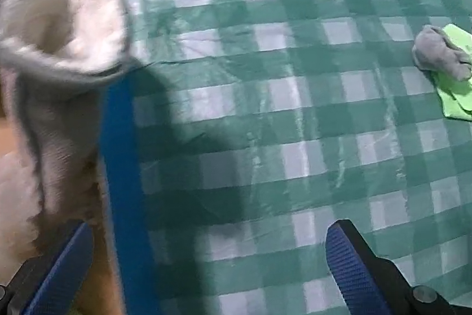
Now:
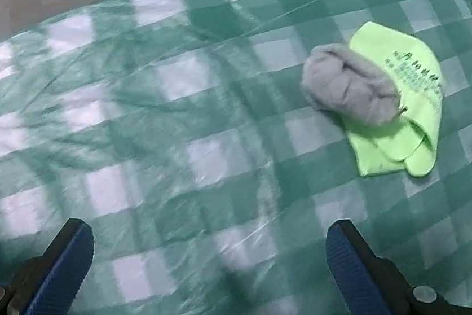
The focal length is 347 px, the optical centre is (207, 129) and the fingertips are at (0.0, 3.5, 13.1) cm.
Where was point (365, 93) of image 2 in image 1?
[453, 57]
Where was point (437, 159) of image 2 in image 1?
out of view
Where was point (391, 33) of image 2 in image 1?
[464, 33]
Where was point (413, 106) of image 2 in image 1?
out of view
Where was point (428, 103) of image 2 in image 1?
out of view
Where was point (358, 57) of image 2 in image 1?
[448, 37]
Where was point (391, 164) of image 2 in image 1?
[464, 113]
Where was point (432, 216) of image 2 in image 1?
out of view
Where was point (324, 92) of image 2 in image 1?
[430, 51]
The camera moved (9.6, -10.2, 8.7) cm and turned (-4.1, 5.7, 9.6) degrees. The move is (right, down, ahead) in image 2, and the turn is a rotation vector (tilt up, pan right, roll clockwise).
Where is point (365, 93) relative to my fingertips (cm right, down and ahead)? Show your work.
Match in image 1: (453, 57)
Lens distortion: too large to triangulate
Depth by eye ≈ 19.0 cm
Right of the camera ≈ 9.4 cm
Down from the camera ≈ -2.1 cm
From the fingertips = (right, down, depth) - fingertips = (9.4, -2.1, 19.0) - (0.0, 3.5, 13.1) = (9.4, -5.6, 5.9) cm
Between the fingers? no
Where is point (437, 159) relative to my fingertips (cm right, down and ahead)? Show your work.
Match in image 1: out of view, so can't triangulate
Depth by eye ≈ 22.4 cm
Right of the camera ≈ 17.7 cm
Down from the camera ≈ 2.3 cm
From the fingertips = (right, down, depth) - fingertips = (17.7, 2.3, 22.4) - (0.0, 3.5, 13.1) = (17.7, -1.2, 9.3) cm
Between the fingers? no
